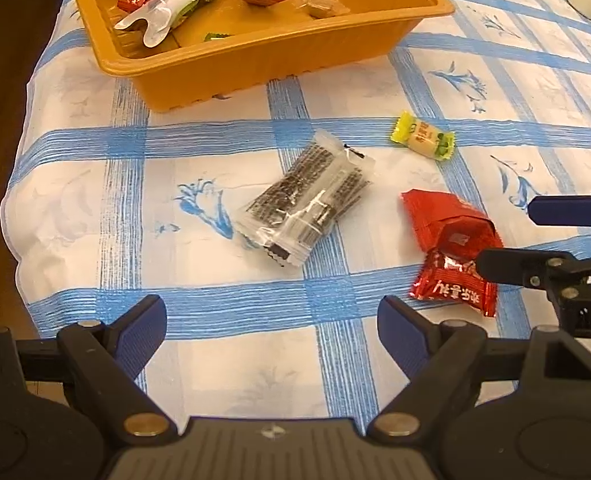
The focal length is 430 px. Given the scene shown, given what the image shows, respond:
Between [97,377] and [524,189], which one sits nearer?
[97,377]

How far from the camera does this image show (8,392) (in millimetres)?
61

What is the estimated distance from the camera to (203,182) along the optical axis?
0.251 meters

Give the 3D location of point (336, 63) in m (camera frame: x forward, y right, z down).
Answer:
(0.319, 0.034, -0.140)

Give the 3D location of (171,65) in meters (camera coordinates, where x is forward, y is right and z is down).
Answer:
(0.208, -0.066, -0.093)

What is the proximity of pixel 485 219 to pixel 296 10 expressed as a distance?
25.8cm

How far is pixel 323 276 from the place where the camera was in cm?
23.6

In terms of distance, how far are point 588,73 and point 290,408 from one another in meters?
0.523

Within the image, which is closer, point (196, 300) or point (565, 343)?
point (565, 343)

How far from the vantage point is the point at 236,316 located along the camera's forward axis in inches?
8.55

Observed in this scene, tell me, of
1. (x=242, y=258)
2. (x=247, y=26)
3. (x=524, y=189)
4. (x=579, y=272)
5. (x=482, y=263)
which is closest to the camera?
(x=579, y=272)

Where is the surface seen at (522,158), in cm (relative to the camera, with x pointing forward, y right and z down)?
(31.3, 18.8, -6.3)

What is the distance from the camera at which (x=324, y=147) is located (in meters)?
0.257

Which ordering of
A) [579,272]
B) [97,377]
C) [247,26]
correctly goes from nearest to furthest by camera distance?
[97,377] < [579,272] < [247,26]

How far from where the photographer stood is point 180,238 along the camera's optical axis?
0.761 feet

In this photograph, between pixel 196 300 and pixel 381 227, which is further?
pixel 381 227

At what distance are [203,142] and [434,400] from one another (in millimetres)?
232

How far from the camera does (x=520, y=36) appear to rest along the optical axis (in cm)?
42.2

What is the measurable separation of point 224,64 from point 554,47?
0.437 meters

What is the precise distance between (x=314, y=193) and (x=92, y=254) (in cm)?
12.9

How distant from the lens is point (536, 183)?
30.2cm

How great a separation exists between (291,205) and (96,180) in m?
0.121

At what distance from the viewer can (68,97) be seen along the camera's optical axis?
0.267 metres
